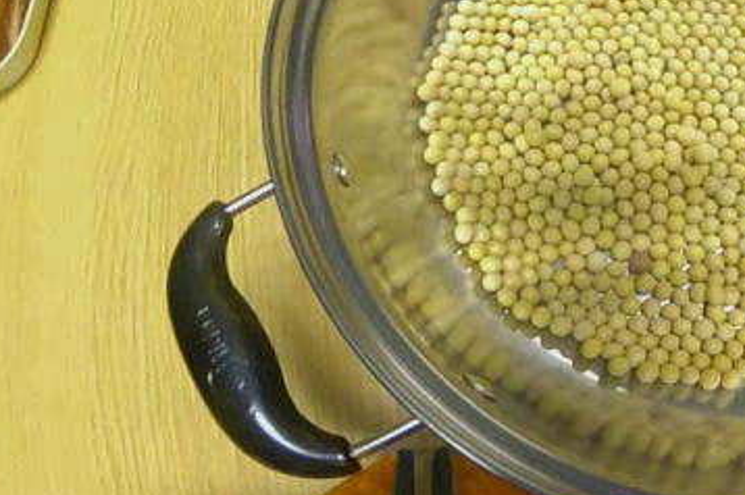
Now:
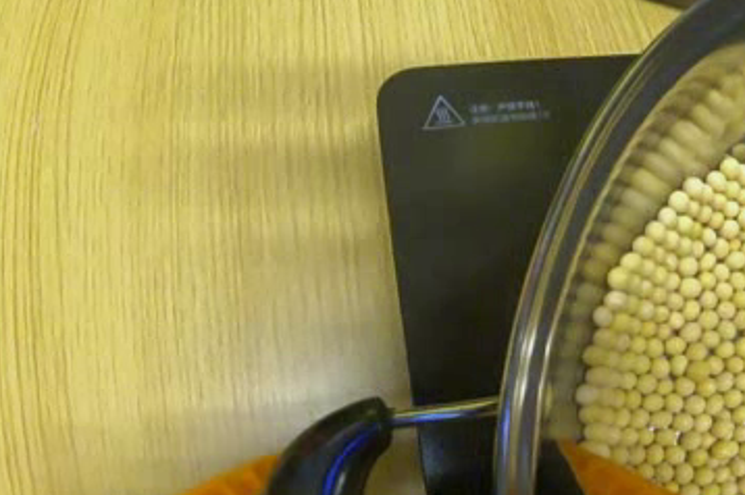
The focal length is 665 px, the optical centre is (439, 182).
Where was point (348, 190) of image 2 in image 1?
out of view
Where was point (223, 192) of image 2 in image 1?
out of view
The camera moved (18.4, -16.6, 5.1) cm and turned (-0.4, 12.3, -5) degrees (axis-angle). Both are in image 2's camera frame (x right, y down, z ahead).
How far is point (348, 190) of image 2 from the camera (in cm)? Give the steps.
Same point in image 1: out of view, so can't triangulate
Depth by eye ≈ 23.7 cm
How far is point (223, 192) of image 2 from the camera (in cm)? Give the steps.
Same point in image 1: out of view, so can't triangulate
Depth by eye ≈ 23.4 cm
